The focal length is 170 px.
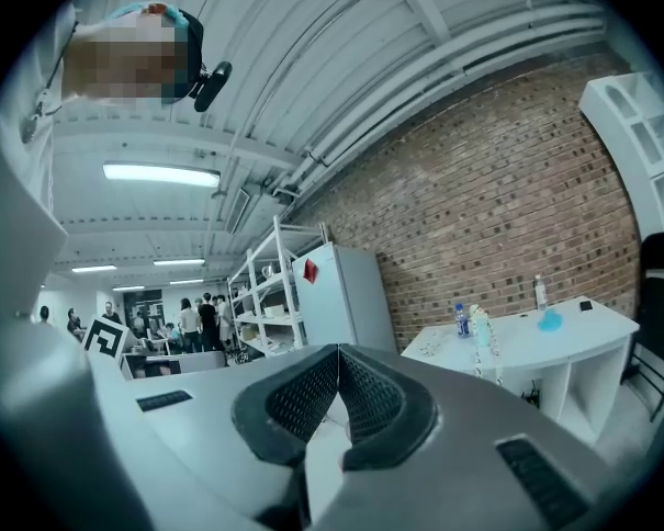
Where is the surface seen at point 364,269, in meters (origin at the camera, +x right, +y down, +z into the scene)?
(0.256, 0.030, 1.275)

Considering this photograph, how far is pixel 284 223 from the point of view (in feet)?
9.047

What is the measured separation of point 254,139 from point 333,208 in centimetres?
119.8

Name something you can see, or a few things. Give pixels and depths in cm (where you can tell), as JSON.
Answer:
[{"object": "bottle", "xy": [460, 318], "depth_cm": 78.3}, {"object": "desk", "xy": [535, 337]}]

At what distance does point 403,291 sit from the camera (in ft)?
4.387

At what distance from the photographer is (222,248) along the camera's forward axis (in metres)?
4.044

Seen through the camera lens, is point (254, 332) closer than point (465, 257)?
No

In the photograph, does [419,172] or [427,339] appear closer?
[427,339]

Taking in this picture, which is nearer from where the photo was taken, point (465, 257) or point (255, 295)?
point (465, 257)

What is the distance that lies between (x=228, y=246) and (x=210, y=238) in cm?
73.7

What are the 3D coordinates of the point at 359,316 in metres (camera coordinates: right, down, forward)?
(0.184, 0.345, 1.084)

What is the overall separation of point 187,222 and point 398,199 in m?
3.398

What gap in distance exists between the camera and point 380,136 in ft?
4.488

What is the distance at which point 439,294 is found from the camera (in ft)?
3.674

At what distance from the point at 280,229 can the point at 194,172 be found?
1043mm

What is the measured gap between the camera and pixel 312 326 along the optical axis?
49.87 inches

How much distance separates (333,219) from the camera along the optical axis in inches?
75.17

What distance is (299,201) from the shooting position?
242.0 cm
